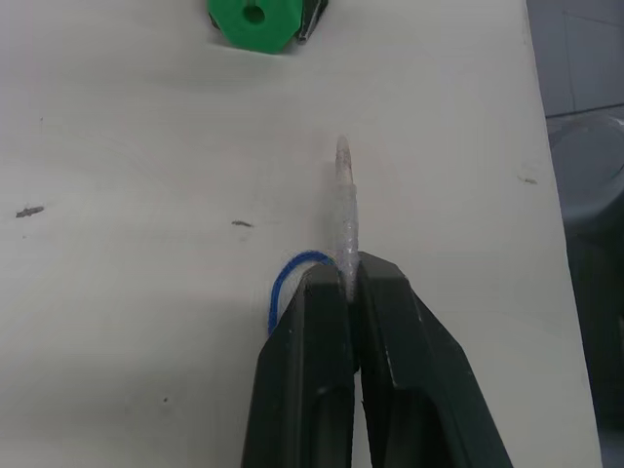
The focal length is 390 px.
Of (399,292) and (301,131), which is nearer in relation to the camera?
(399,292)

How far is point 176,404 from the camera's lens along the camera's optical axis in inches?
3.48

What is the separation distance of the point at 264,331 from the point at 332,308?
33 millimetres

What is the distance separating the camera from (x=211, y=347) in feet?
0.310

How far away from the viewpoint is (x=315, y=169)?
4.64 inches

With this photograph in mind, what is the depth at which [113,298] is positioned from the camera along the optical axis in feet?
0.324

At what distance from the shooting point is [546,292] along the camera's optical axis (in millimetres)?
107

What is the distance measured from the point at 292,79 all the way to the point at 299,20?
2.1cm

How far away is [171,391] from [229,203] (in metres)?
0.052

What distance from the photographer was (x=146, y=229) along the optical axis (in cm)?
10.7

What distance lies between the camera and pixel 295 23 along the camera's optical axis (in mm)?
131

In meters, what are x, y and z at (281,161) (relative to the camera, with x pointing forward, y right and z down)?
(0.118, -0.010, -0.022)

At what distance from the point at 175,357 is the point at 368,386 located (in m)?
0.050

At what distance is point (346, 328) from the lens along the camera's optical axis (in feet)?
0.220

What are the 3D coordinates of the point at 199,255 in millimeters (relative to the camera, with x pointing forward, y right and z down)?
(105, -31, 6)

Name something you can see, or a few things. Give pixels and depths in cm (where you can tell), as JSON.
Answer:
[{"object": "lace", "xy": [343, 209]}, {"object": "green block", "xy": [252, 19], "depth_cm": 13.2}]
